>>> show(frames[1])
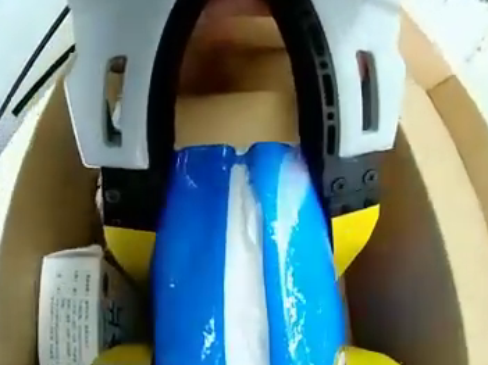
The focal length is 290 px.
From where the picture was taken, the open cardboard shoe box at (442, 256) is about 9 centimetres away.
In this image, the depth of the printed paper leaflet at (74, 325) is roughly 8 centimetres.
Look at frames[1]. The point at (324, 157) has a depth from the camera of 9 centimetres.
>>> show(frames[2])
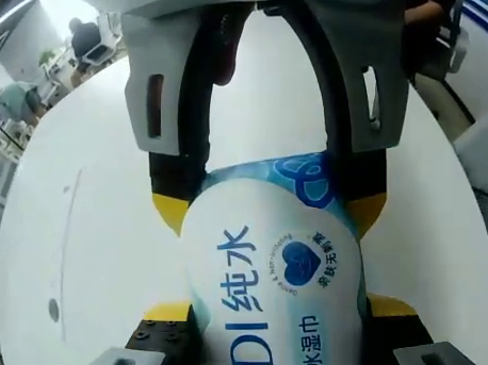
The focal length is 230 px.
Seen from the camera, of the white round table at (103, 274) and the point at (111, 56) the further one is the point at (111, 56).
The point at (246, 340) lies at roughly 7 centimetres from the camera.
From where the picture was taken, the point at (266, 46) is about 37 centimetres away.
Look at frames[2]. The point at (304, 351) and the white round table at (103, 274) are 26 centimetres apart.
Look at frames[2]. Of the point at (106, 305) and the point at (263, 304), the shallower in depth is the point at (263, 304).
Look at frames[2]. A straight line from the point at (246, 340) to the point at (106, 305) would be 23 centimetres long.
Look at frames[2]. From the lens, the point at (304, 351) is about 7 centimetres away.
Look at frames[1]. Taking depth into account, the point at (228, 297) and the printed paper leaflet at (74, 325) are 6 centimetres apart.
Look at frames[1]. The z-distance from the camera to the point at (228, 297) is 7 centimetres.
